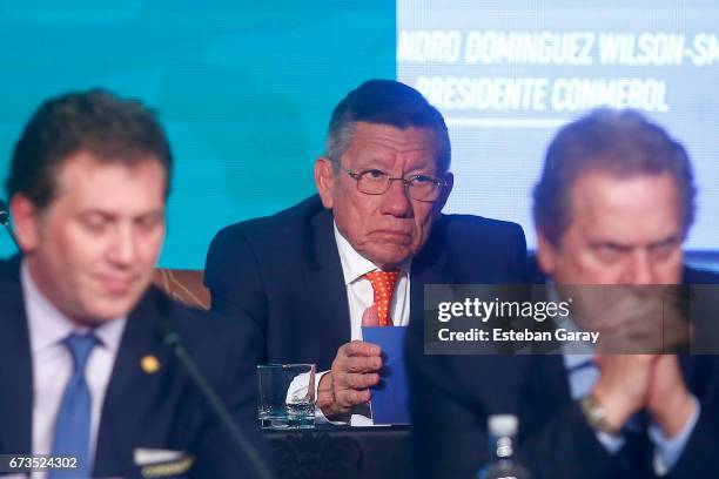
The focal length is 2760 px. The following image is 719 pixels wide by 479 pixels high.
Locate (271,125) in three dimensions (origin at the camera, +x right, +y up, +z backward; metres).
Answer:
(-0.23, 0.30, -7.23)

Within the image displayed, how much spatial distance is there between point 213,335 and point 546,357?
0.87 meters

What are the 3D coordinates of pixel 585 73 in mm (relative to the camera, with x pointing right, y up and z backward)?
(591, 435, -7211)

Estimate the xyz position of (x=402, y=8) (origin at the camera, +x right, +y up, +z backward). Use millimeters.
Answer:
(113, 611, -7293)

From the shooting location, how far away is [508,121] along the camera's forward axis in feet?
23.7

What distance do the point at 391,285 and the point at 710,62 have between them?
1.02 metres

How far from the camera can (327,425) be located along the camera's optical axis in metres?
7.18

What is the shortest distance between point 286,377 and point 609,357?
2.68ft

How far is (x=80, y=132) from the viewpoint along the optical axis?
21.7ft

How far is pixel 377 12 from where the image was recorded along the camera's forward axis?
7.29 meters

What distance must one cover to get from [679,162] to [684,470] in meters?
0.82

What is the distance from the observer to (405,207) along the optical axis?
7250mm

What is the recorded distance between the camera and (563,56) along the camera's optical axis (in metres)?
7.24

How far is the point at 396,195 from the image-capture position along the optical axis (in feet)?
23.8

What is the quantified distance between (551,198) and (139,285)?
3.61 feet

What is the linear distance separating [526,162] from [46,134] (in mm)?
1287

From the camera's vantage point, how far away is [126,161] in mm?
6605

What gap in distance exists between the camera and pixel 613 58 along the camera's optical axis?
7.23m
